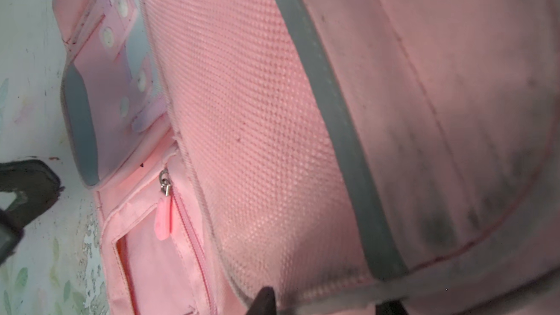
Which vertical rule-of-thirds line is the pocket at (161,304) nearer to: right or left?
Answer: Left
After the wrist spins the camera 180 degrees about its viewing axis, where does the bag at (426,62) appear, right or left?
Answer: Left
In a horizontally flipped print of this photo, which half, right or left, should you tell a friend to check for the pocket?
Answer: Right
